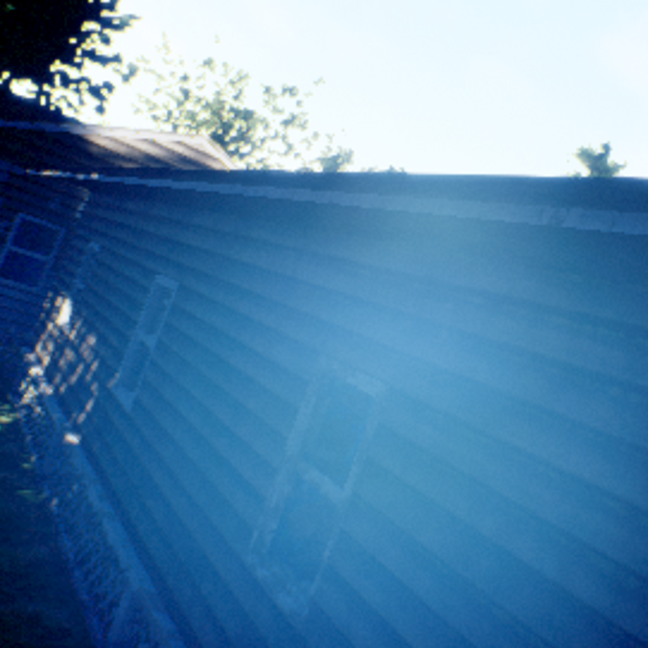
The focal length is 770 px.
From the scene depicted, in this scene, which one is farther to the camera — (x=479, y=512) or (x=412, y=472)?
(x=412, y=472)

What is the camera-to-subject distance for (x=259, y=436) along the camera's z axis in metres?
6.31

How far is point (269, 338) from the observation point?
22.1ft

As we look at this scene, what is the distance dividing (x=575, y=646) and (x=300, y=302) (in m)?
3.79

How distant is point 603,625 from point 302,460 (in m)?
2.84

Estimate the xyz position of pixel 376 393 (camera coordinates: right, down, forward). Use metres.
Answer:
(0.37, 0.44, 5.02)

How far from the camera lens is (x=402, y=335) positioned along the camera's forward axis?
4.96 metres

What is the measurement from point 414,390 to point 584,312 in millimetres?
1341

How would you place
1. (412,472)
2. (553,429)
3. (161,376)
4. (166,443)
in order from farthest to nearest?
1. (161,376)
2. (166,443)
3. (412,472)
4. (553,429)

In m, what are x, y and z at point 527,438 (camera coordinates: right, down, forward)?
(1.02, 0.56, 3.74)

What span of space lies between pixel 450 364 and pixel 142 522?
4.60 m

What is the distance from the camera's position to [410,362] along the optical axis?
15.8 ft

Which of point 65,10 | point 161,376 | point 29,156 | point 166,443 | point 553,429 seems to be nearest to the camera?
point 553,429

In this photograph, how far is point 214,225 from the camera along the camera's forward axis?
29.4 ft

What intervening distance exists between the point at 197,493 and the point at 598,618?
4484 mm

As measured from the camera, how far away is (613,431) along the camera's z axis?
3296 millimetres

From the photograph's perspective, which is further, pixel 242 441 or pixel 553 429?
pixel 242 441

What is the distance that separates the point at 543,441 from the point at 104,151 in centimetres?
1645

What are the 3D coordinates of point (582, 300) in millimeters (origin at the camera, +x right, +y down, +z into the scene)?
(1295, -122, 3675)

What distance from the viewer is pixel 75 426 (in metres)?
11.3

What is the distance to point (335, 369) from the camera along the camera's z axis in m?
5.57

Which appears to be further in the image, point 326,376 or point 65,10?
point 65,10

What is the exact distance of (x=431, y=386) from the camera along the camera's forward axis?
179 inches
